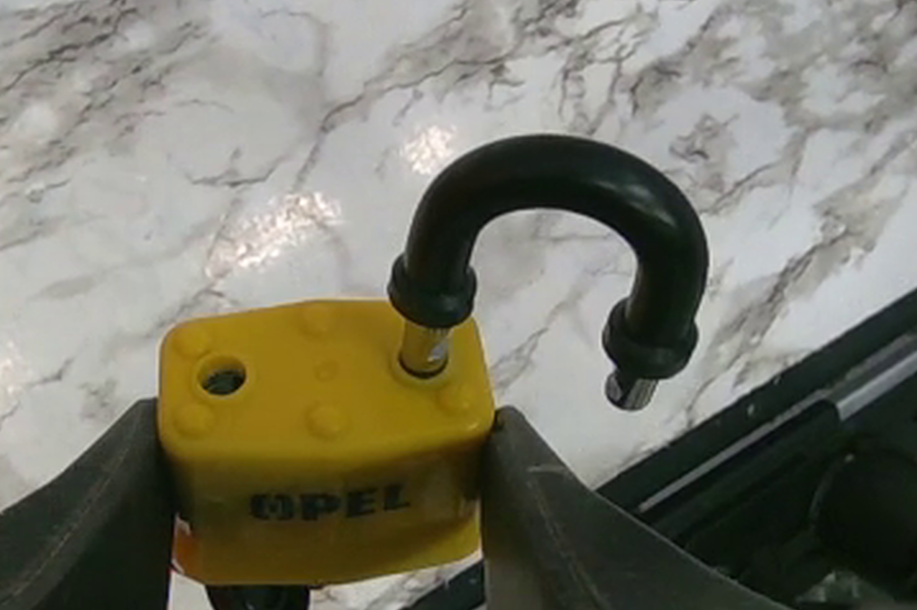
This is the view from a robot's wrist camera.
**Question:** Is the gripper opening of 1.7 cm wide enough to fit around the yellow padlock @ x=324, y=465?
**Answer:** no

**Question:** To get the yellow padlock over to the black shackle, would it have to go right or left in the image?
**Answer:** right

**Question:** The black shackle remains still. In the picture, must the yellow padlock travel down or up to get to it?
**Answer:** up

